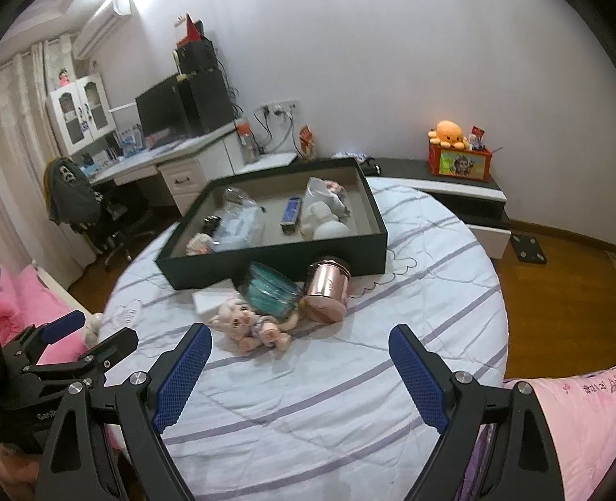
From the camera, how far is pixel (478, 407) in millimetres? Number only.
51
Is pixel (253, 200) less than 180mm away from where the picture was taken?
No
If I'm looking through this camera, how far away is pixel (245, 220) in millimetres? Number only.
333
Can you estimate how far pixel (121, 248) is from pixel (220, 383) in millimetres? Number only.
2011
What distance is pixel (391, 283) from the camera at in millimetres? Number only.
251
Looking at this photo, what's the depth of pixel (220, 383) in millimetres? Number only.
190
How far is pixel (391, 283) located from pixel (273, 323) in millimetres? Number only.
131
